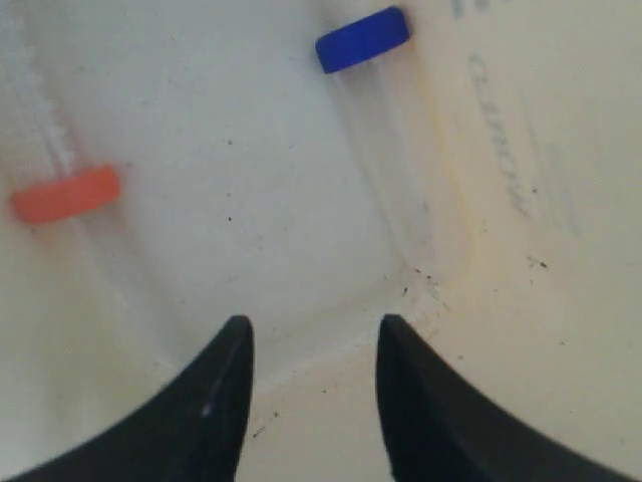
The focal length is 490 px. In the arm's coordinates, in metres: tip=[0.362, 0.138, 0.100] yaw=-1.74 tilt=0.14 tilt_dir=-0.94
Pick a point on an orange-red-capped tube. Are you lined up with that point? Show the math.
Orange-red-capped tube: at (65, 194)
Going straight down, the gripper lands at: (292, 238)
Gap right in the image ≈ -0.085 m
Gap up in the image ≈ 0.022 m
Image right, in the arm's axes = (cos(yaw), sin(yaw)) = (cos(-1.74), sin(-1.74)) = (-0.168, -0.986)
Image up, in the arm's axes = (-sin(yaw), cos(yaw)) = (0.986, -0.168)
Move = gap right × image right + gap up × image up = -0.085 × (-0.168, -0.986) + 0.022 × (0.986, -0.168) = (0.036, 0.080) m
Goal = tip + move = (0.362, 0.138) + (0.036, 0.080) = (0.398, 0.218) m
Distance to move = √(0.036² + 0.080²) = 0.088 m
Lined up (within 0.02 m)? 0.088 ≥ 0.02, so no
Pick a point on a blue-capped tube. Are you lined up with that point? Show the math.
Blue-capped tube: at (363, 38)
Going straight down, the gripper lands at: (292, 238)
Gap right in the image ≈ 0.023 m
Gap up in the image ≈ 0.080 m
Image right, in the arm's axes = (cos(yaw), sin(yaw)) = (cos(-1.74), sin(-1.74)) = (-0.168, -0.986)
Image up, in the arm's axes = (-sin(yaw), cos(yaw)) = (0.986, -0.168)
Move = gap right × image right + gap up × image up = 0.023 × (-0.168, -0.986) + 0.080 × (0.986, -0.168) = (0.075, -0.036) m
Goal = tip + move = (0.362, 0.138) + (0.075, -0.036) = (0.437, 0.102) m
Distance to move = √(0.075² + (-0.036)²) = 0.083 m
Lined up (within 0.02 m)? 0.083 ≥ 0.02, so no
